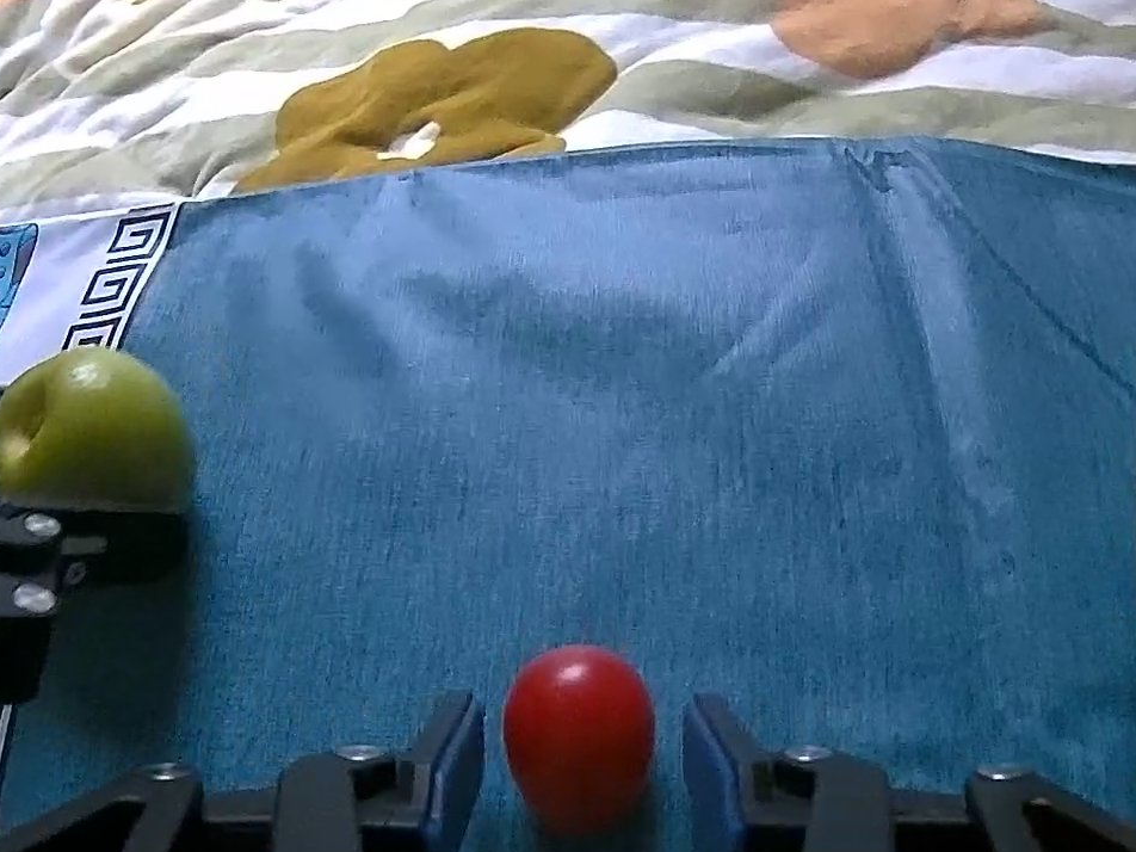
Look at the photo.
Query: To slide the green apple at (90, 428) horizontally in the image until it touches the tomato at (580, 726), which way does the green apple move, right or left?
Result: Right
Query: With only rightward moves allowed in the camera's view, which of the tomato at (580, 726) or the green apple should be moved to close the gap between them?
Result: The green apple
